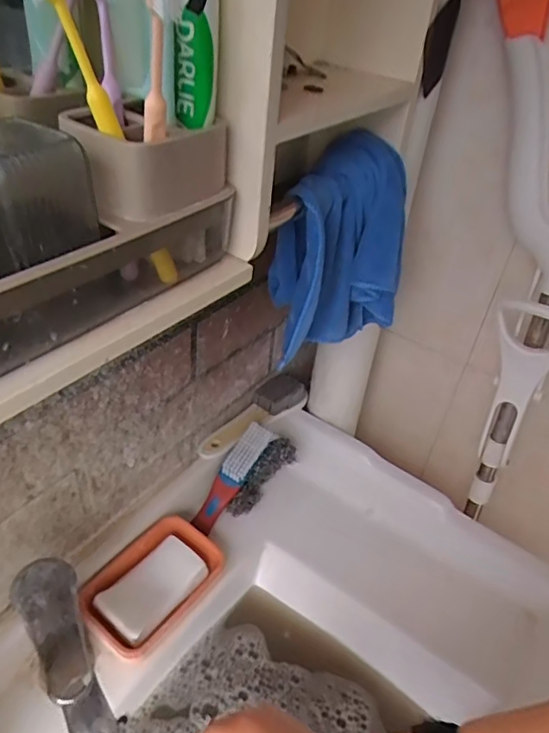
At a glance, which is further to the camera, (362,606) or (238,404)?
(238,404)

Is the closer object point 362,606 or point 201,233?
point 201,233

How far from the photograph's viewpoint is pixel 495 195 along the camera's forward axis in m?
0.618

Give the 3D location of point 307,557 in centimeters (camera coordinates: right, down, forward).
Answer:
(3.8, 22.0, 64.5)

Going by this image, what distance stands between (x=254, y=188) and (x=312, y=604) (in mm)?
468

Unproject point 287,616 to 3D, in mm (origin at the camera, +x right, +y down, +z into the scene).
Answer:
(15, 284, 635)

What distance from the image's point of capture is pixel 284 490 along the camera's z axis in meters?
0.697

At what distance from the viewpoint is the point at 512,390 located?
61.4 cm

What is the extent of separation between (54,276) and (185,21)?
160 mm

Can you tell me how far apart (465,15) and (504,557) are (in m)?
0.554

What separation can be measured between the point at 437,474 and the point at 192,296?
57.8 cm

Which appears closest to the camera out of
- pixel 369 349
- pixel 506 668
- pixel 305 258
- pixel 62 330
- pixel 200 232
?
pixel 62 330

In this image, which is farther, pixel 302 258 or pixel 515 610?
pixel 515 610

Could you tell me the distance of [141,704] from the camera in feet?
1.782

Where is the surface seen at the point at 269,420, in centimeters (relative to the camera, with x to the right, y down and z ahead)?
(-0.6, 7.0, 72.9)

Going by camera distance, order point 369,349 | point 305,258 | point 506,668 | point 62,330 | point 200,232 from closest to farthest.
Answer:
point 62,330
point 200,232
point 305,258
point 506,668
point 369,349

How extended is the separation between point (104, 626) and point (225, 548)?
6.04 inches

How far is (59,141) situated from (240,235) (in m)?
0.151

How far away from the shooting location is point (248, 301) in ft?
2.037

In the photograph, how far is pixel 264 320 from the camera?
0.672 meters

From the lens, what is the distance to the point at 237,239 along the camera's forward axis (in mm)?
402

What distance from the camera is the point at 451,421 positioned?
784mm

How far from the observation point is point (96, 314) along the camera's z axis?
1.020 ft
